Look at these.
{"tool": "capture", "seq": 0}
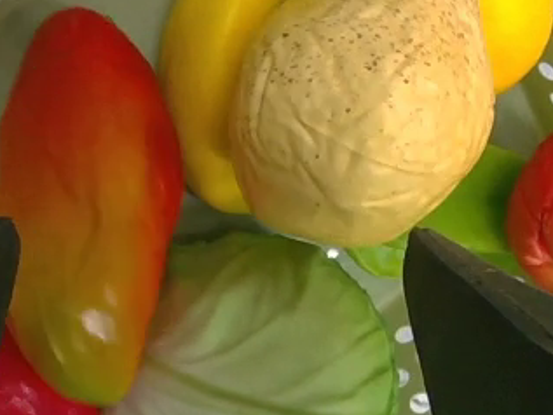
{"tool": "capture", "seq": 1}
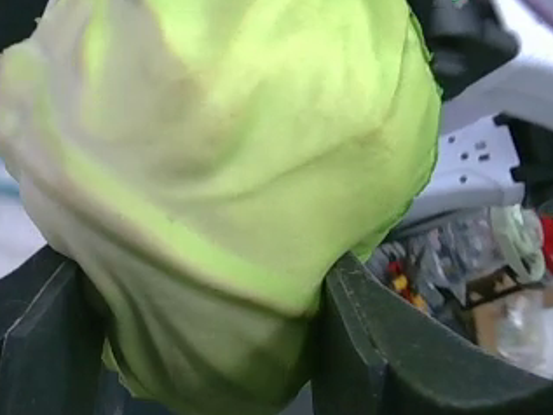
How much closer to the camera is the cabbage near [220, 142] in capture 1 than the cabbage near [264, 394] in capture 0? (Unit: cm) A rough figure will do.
10cm
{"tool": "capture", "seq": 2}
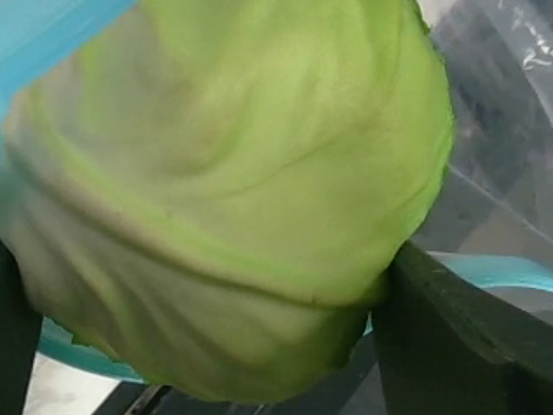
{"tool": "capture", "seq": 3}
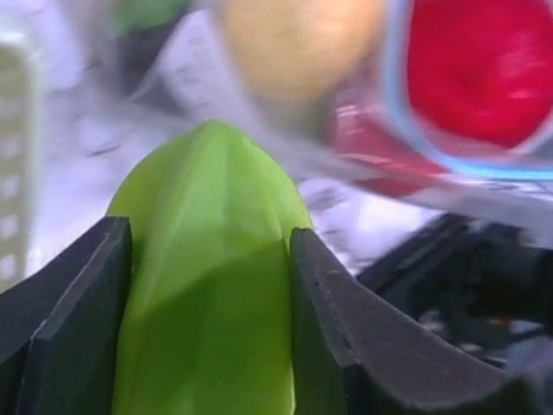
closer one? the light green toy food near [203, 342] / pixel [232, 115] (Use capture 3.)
The light green toy food near [203, 342]
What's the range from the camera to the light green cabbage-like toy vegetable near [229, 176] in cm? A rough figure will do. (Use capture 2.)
Around 10cm
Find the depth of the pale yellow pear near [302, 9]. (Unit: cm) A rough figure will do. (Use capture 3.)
Around 26cm
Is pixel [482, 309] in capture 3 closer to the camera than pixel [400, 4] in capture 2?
No
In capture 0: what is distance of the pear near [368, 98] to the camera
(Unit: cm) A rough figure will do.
Around 16cm
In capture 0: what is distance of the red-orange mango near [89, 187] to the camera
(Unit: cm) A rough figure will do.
Around 17cm
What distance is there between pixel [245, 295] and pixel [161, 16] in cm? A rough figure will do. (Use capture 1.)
Around 4cm
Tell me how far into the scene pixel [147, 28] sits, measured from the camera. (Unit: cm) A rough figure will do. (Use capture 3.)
Around 29cm
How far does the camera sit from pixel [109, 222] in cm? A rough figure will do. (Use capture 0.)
Around 17cm
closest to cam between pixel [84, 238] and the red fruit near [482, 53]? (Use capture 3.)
Pixel [84, 238]
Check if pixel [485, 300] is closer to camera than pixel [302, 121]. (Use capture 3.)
No
